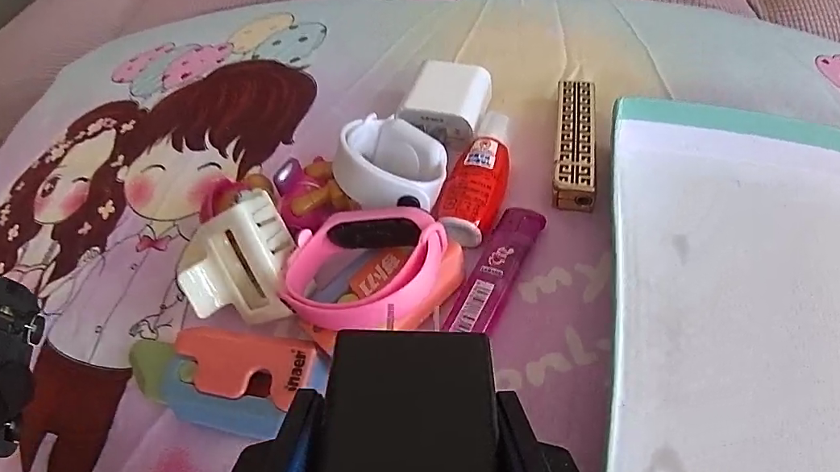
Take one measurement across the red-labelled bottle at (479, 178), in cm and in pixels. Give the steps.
Physical span ~ 2.6 cm
Edges: (455, 166), (505, 191)
Apparent span = sqrt((505 - 455)**2 + (191 - 166)**2) = 56 px
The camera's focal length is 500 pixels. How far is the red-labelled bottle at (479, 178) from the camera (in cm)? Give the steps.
Depth = focal length * physical span / apparent span = 500 * 2.6 / 56 = 23.2 cm
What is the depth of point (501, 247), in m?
0.210
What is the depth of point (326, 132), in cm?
27.8
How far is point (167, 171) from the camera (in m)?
0.292
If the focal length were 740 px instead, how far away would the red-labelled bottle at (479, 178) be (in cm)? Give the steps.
Depth = focal length * physical span / apparent span = 740 * 2.6 / 56 = 34.4 cm
